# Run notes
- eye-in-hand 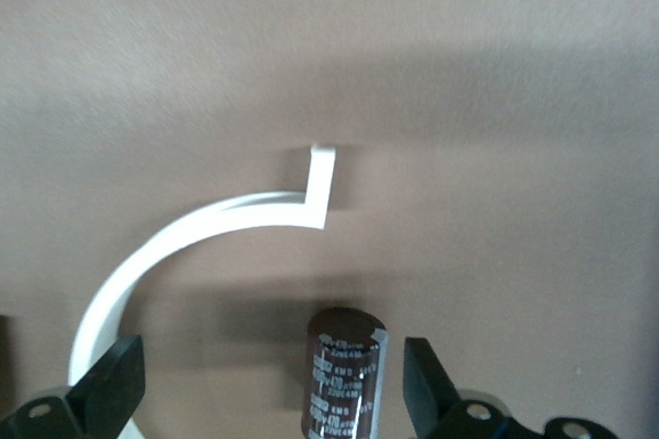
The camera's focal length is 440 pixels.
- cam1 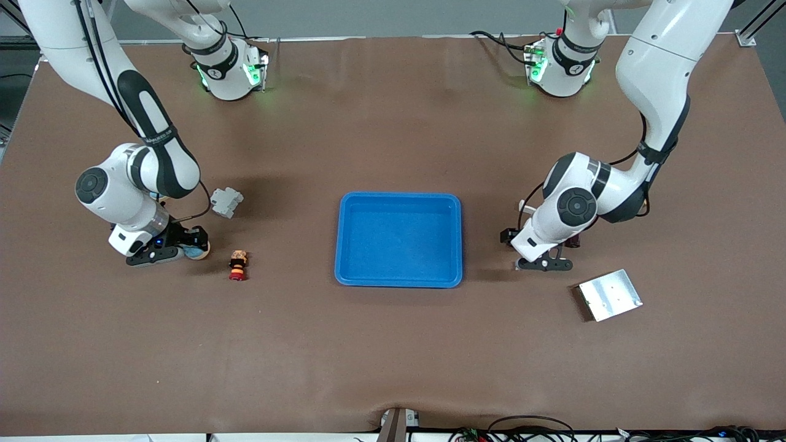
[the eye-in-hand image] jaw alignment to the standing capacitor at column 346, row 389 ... right 26 mm, then down 5 mm
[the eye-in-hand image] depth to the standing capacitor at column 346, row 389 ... 155 mm
